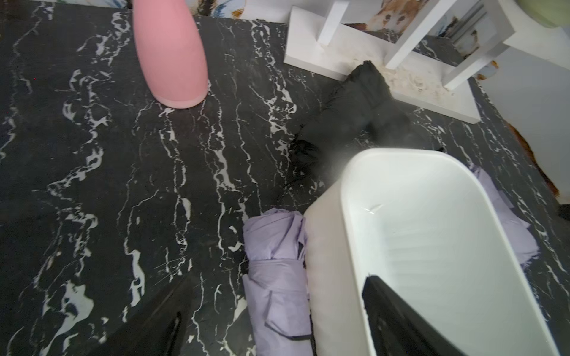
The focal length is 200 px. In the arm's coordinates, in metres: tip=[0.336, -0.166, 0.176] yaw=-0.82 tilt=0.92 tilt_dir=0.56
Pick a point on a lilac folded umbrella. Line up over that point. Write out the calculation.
Lilac folded umbrella: at (278, 277)
Going straight down, the gripper lands at: (250, 277)
Gap right in the picture ≈ 0.025 m
Gap up in the picture ≈ 0.001 m
Picture right, in the arm's axes = (cos(yaw), sin(yaw)) = (cos(-0.82), sin(-0.82)) = (0.682, -0.731)
Picture up, in the arm's axes = (-sin(yaw), cos(yaw)) = (0.731, 0.682)
Move = gap right * picture right + gap up * picture up = 0.025 * (0.682, -0.731) + 0.001 * (0.731, 0.682) = (0.018, -0.018) m
Target = tip + move = (0.336, -0.166) + (0.018, -0.018) = (0.354, -0.184) m
Length of the move = sqrt(0.018^2 + (-0.018)^2) = 0.025 m
Lined up already (within 0.02 m)? 0.025 >= 0.02, so no
